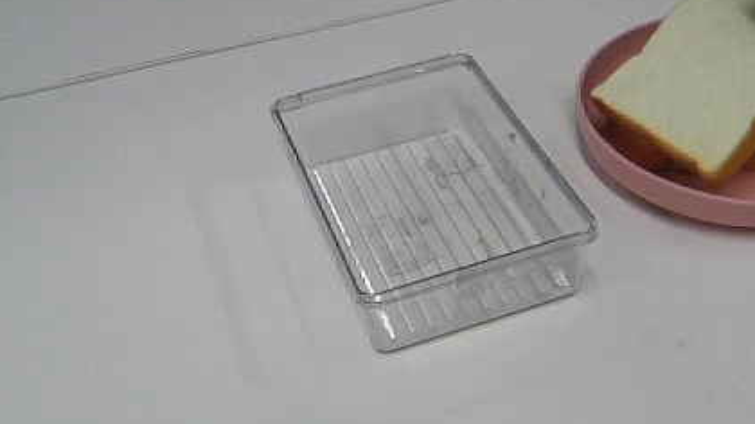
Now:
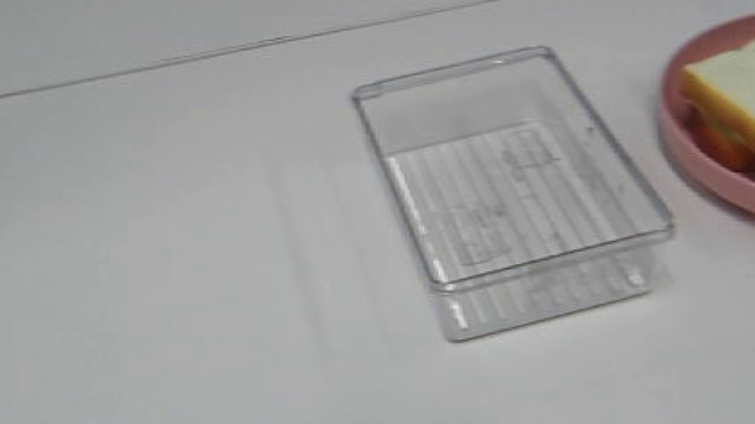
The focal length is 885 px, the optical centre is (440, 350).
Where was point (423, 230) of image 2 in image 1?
[349, 242]
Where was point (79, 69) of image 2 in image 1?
out of view
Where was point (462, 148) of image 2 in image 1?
[386, 157]
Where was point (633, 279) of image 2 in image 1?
[558, 281]
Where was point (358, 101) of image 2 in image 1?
[279, 114]
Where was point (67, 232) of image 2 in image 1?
out of view
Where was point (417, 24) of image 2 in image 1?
[335, 34]
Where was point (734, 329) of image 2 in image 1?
[659, 326]
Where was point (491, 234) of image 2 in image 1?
[417, 243]
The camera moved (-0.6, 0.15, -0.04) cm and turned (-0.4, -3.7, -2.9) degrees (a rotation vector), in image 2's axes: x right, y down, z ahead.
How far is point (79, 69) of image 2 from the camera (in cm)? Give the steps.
Same point in image 1: out of view, so can't triangulate
Depth by eye ≈ 68.1 cm
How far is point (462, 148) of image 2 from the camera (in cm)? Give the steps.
Same point in image 1: (386, 157)
Lens distortion: small
Corrected for the turn = (386, 157) rotated by (0.4, 3.7, 2.9) degrees = (453, 150)
Disparity in x = 453 − 462 = -9 px, too small to triangulate
Depth by eye ≈ 59.0 cm
